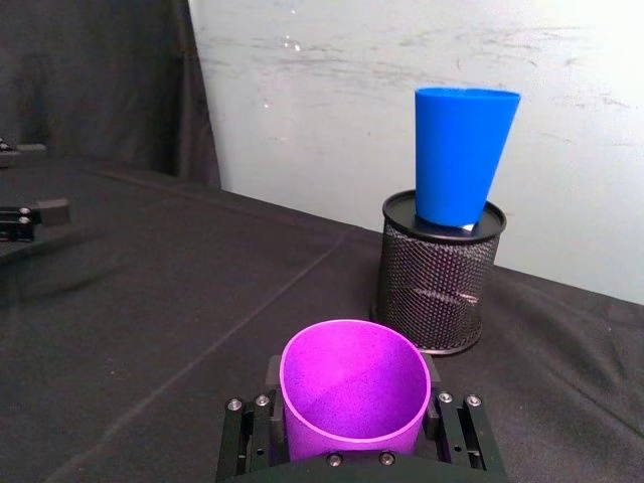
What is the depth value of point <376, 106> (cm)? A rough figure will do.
Roughly 69 centimeters.
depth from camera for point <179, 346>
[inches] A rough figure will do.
Roughly 11 inches.
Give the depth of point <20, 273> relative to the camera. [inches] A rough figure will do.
Roughly 15 inches.
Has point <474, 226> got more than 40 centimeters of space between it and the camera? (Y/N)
N.
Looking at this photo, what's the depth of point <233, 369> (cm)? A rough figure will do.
Roughly 27 centimeters.
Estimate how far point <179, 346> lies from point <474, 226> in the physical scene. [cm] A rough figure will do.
Roughly 23 centimeters.
